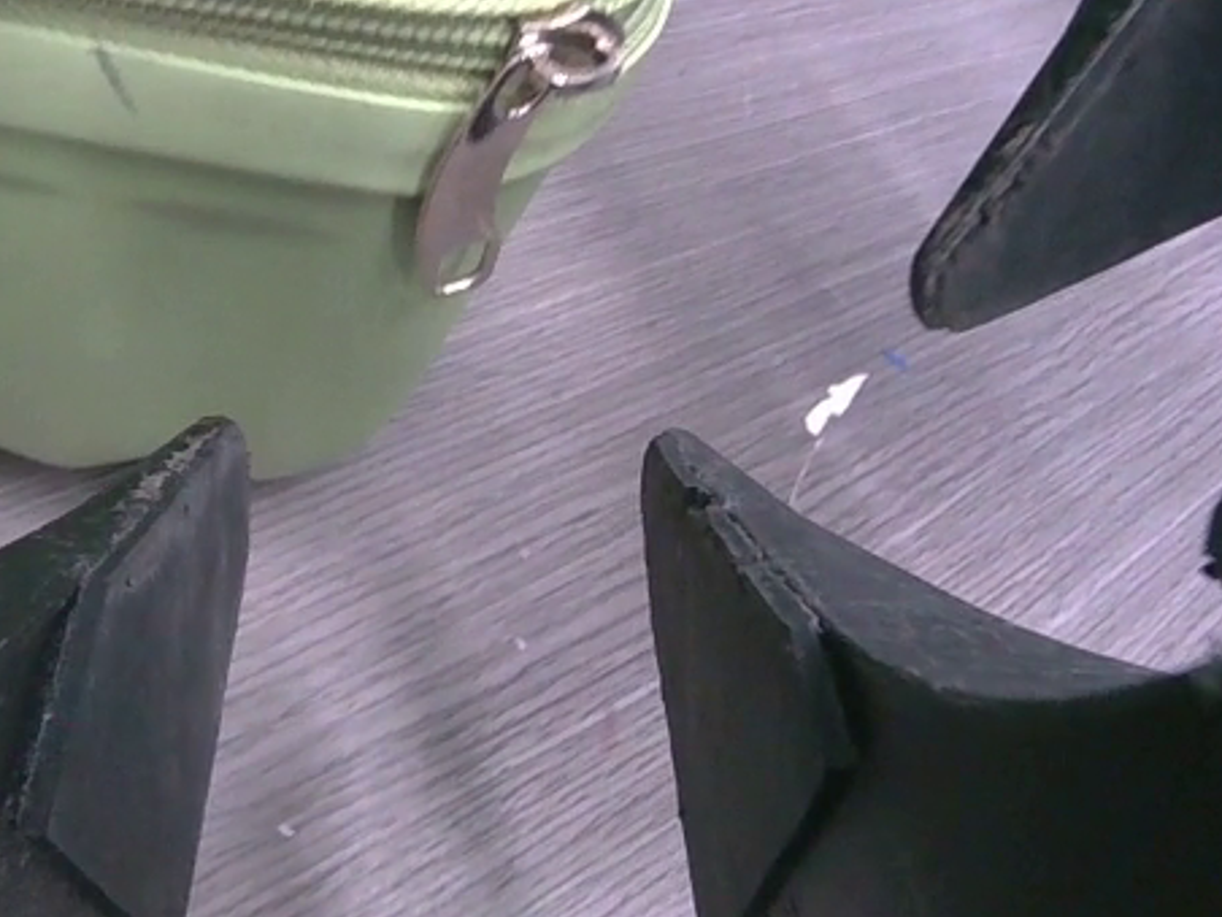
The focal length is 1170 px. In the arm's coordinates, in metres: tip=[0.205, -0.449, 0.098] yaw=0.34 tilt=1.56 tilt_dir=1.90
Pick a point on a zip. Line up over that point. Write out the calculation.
Zip: at (506, 52)
Spot straight below the gripper: (290, 685)
Gap right in the image ≈ -0.012 m (measured parallel to the ground, though from here the point appears right of the landing spot)
Gap up in the image ≈ 0.015 m
Image right, in the arm's axes = (cos(yaw), sin(yaw)) = (cos(0.34), sin(0.34)) = (0.943, 0.333)
Image up, in the arm's axes = (-sin(yaw), cos(yaw)) = (-0.333, 0.943)
Move = gap right × image right + gap up × image up = -0.012 × (0.943, 0.333) + 0.015 × (-0.333, 0.943) = (-0.016, 0.010) m
Goal = tip + move = (0.205, -0.449) + (-0.016, 0.010) = (0.189, -0.439) m
Distance to move = √((-0.016)² + 0.010²) = 0.019 m
Lined up before moving (within 0.02 m)? 0.019 < 0.02, so yes
